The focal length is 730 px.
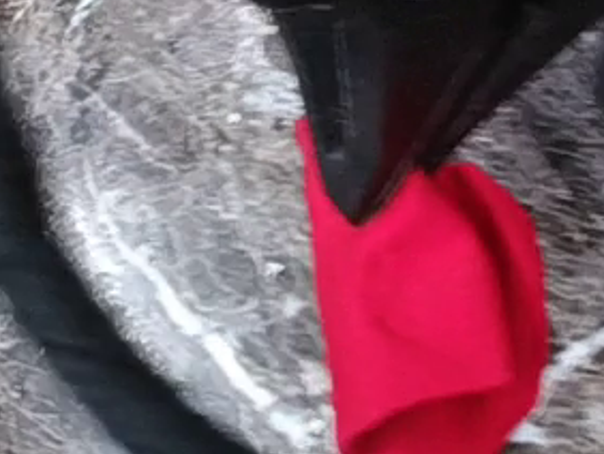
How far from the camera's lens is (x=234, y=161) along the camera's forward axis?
20.4 centimetres

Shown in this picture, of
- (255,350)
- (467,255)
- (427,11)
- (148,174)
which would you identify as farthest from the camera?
(148,174)

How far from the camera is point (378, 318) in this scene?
143mm

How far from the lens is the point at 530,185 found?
0.18 m

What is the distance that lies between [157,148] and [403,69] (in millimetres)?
119

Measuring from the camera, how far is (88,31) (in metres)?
0.23

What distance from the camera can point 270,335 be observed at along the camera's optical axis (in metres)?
0.18

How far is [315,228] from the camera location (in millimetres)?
173

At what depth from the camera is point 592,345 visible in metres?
0.17

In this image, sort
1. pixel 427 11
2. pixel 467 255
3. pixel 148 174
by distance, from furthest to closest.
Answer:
pixel 148 174 → pixel 467 255 → pixel 427 11

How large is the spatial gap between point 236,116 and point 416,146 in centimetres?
8.6

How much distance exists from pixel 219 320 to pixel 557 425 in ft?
0.29

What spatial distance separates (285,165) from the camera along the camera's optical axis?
7.89 inches

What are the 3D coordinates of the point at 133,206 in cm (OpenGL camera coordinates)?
(-4.8, 0.6, -20.6)

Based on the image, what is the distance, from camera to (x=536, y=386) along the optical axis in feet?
0.53

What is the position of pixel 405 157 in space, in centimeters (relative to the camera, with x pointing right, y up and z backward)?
(1.9, 1.3, -13.8)

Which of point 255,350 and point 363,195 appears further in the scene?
point 255,350

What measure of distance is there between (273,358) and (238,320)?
14mm

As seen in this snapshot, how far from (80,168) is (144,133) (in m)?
0.02

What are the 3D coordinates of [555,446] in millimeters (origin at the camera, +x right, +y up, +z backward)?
(60, -52, -161)

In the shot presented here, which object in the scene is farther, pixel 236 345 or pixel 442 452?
pixel 236 345

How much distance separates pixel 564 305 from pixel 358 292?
59 mm

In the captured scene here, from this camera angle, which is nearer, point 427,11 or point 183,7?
point 427,11
